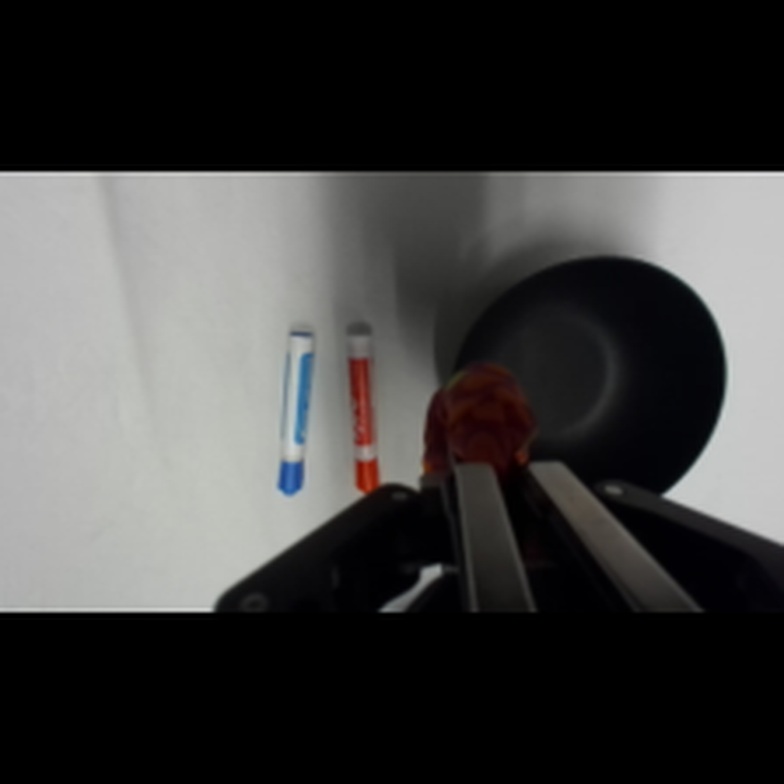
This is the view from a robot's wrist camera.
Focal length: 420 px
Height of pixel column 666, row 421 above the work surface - 4 cm
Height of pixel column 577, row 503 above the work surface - 22 cm
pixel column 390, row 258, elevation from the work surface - 0 cm
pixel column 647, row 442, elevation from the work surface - 4 cm
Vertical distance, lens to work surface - 31 cm
